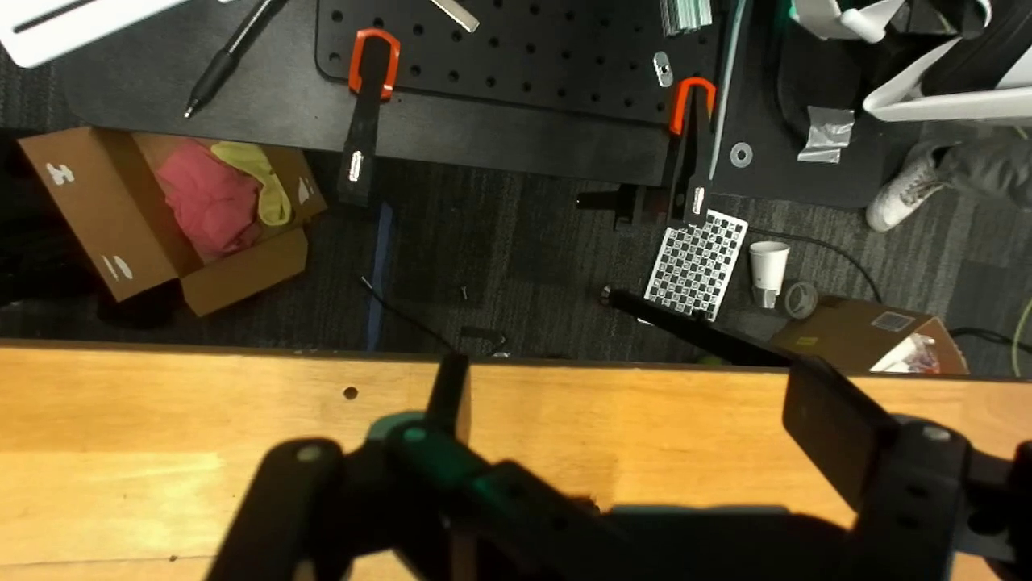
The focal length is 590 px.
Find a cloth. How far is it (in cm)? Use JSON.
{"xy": [210, 192], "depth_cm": 116.1}
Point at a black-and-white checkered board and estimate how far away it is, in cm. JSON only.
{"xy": [697, 259], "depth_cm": 150.8}
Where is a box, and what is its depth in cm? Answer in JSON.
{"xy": [94, 164], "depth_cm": 97.2}
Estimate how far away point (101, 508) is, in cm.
38.3
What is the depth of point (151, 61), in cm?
36.6
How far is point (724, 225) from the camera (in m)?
1.511
